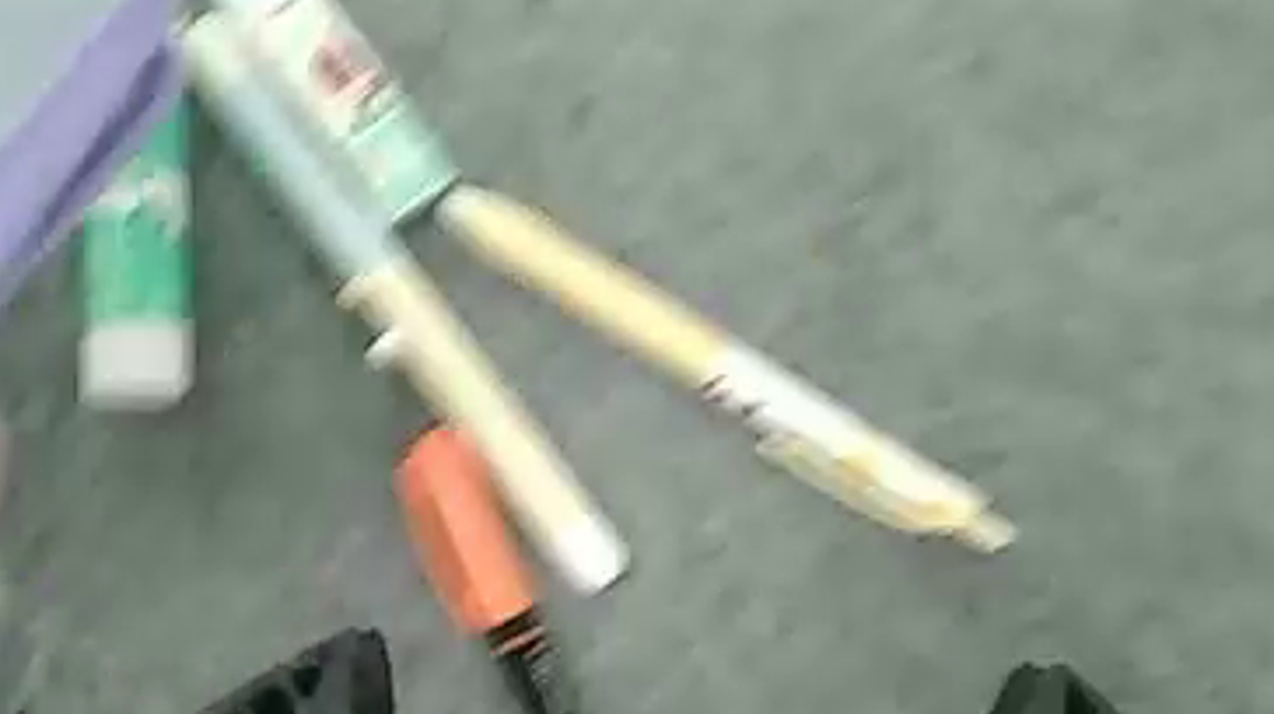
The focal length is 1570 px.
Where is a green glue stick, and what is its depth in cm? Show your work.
Pixel: (138, 274)
Endpoints: (75, 257), (194, 257)
Size in the image = 194 - 75 = 119 px
Actual size ~ 2.3 cm
Depth = focal length * actual size / size in the image = 1570 * 2.3 / 119 = 30.3 cm
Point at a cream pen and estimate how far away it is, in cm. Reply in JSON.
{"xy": [733, 379], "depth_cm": 33.9}
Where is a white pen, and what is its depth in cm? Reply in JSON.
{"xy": [439, 379], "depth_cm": 32.2}
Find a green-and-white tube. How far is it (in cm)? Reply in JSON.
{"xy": [323, 82], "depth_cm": 33.1}
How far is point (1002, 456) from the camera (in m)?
0.353
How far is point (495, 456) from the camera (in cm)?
32.4
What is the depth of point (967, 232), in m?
0.359
